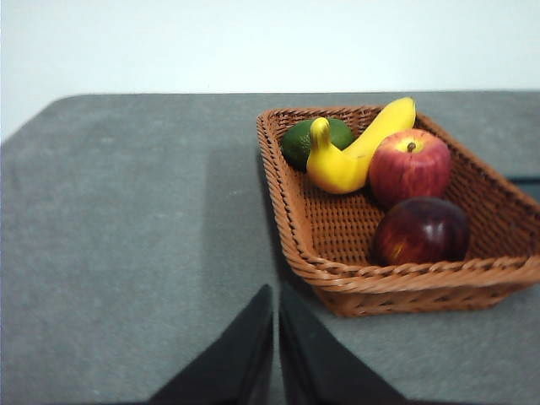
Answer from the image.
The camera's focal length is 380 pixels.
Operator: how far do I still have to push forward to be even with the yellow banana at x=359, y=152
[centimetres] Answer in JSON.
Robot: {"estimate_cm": 26.5}
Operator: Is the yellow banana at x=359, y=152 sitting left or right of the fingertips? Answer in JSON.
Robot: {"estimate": "right"}
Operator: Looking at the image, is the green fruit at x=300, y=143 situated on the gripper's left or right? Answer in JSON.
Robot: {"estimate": "right"}
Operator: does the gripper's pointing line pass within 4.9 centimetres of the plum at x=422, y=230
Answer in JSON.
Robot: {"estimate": false}
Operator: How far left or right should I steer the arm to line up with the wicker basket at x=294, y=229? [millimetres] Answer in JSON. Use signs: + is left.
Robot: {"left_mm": -11}
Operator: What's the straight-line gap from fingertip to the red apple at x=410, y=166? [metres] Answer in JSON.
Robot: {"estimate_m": 0.234}
